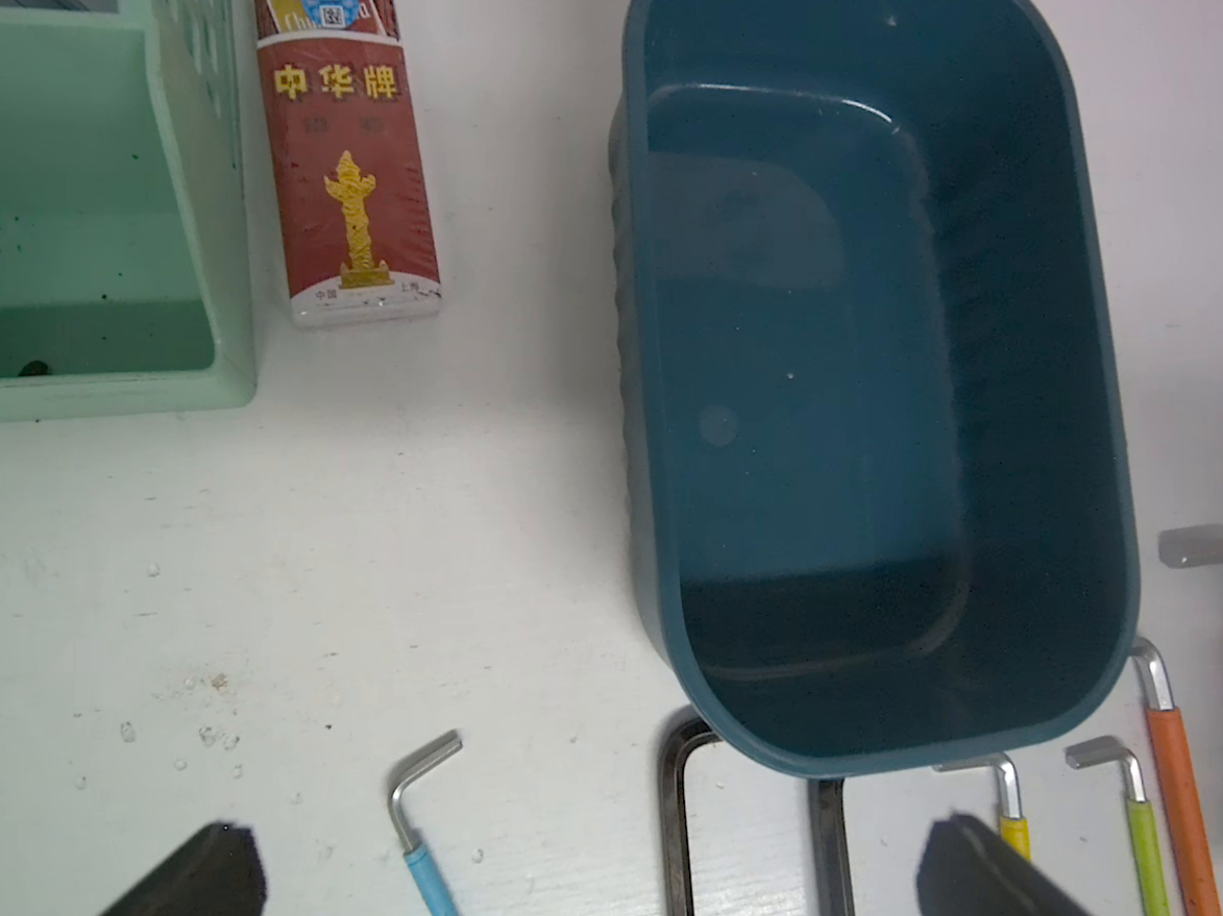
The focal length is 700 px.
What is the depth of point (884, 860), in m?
0.265
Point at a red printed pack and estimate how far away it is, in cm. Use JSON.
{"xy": [332, 57], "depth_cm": 23.4}
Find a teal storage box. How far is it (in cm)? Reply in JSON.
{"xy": [888, 578], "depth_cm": 27.5}
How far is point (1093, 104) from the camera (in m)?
0.340
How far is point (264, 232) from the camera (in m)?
0.238
